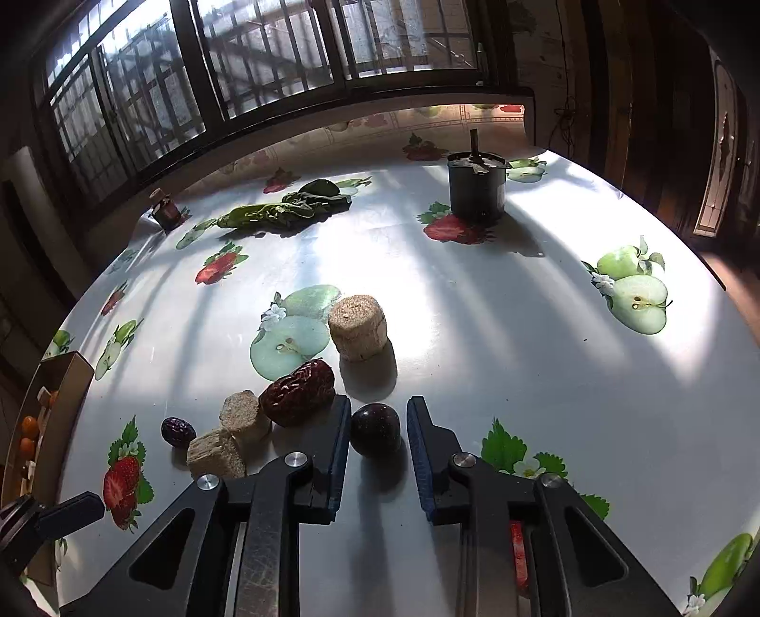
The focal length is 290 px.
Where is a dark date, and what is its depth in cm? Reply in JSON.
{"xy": [297, 395], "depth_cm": 14.3}
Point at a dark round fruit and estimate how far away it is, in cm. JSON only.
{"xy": [375, 427], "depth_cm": 11.9}
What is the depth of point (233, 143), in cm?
94.4
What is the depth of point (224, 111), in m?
0.947
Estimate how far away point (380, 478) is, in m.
0.127
